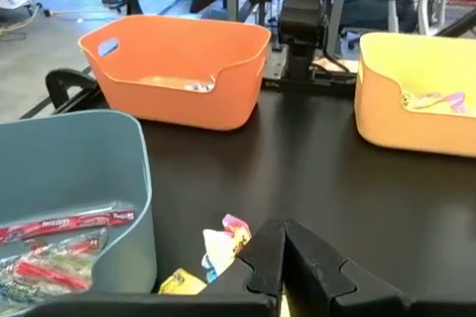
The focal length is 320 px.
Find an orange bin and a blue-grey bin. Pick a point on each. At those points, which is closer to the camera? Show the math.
Orange bin: at (177, 66), depth ≈ 62.6 cm
Blue-grey bin: at (56, 164), depth ≈ 34.3 cm
Compare the depths: 34.3 < 62.6
Closer to the camera: blue-grey bin
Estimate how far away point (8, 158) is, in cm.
32.3
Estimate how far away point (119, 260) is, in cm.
22.4
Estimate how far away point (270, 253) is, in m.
0.077
